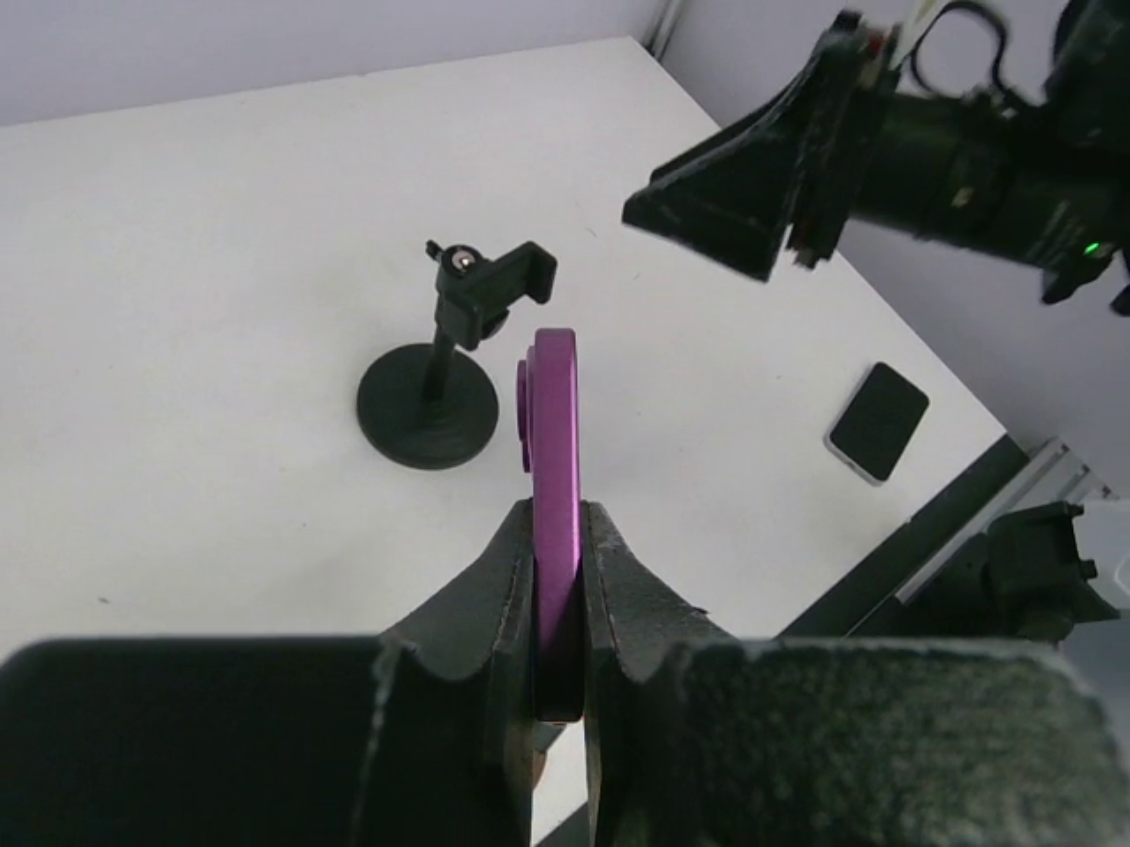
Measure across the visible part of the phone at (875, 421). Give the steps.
Actual size ≈ 7.1 cm
Endpoints: (849, 404), (908, 442)
Size in pixels = √((908 − 849)² + (442 − 404)²) = 70 px
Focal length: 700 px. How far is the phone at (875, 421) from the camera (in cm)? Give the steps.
Distance from the camera = focal length × actual size ÷ size in pixels = 700 × 7.1 ÷ 70 = 71.0 cm
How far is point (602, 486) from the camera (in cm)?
57.3
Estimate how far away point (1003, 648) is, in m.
0.034
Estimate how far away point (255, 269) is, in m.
0.577
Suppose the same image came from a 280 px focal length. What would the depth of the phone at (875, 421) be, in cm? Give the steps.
Distance from the camera = focal length × actual size ÷ size in pixels = 280 × 7.1 ÷ 70 = 28.4 cm
